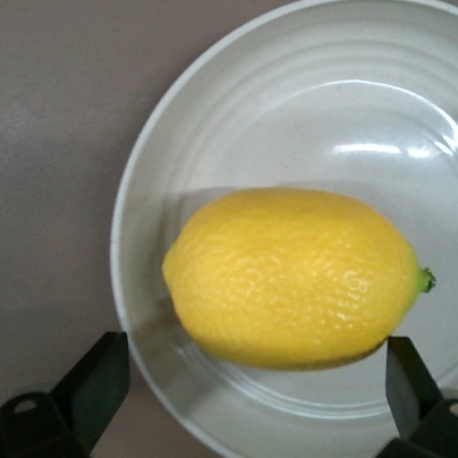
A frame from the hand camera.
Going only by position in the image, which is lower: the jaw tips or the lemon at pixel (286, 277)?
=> the jaw tips
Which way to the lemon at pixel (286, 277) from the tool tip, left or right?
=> right
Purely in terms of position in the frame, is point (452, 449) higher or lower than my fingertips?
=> lower
